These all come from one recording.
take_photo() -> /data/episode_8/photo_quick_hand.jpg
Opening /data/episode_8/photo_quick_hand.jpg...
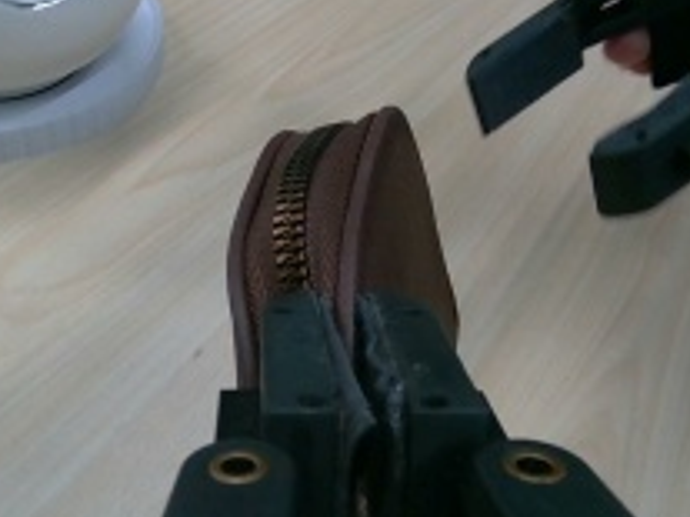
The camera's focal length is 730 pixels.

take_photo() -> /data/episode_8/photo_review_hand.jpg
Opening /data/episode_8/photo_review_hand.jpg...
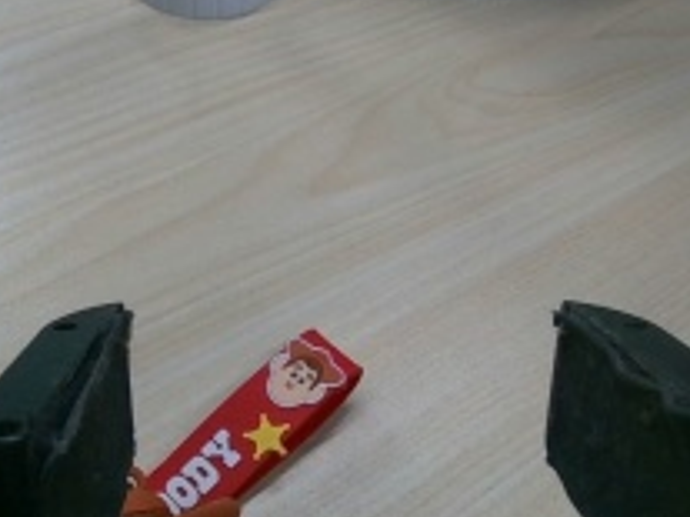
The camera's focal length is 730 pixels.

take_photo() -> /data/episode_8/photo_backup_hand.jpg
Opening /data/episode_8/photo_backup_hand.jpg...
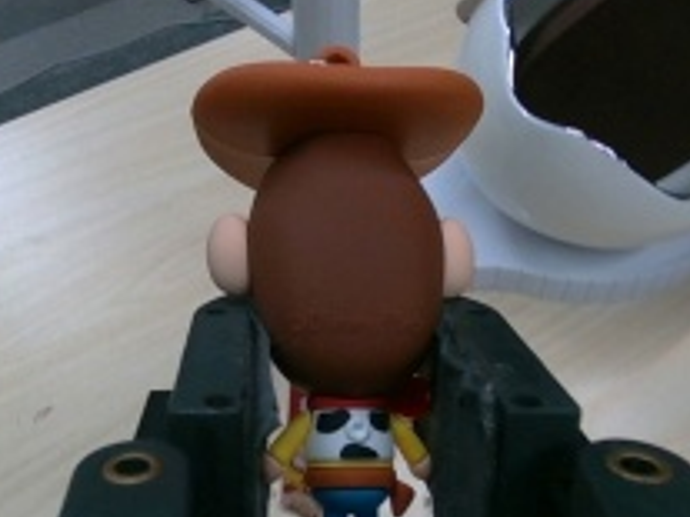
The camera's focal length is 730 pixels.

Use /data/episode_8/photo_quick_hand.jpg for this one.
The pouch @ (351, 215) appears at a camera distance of 0.14 meters.
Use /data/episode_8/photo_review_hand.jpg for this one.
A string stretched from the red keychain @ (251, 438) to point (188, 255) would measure 0.07 meters.
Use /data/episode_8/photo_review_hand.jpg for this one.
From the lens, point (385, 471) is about 0.17 meters away.
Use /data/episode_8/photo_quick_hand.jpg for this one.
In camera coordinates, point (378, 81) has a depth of 0.37 meters.
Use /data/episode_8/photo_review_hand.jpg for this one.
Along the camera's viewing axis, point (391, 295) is 0.20 meters out.
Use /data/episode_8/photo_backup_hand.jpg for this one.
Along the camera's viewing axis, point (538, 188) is 0.30 meters out.
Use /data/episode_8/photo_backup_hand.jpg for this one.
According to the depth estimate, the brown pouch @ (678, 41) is 0.28 meters from the camera.
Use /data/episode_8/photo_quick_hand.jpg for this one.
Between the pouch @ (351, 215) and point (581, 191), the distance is 0.24 meters.
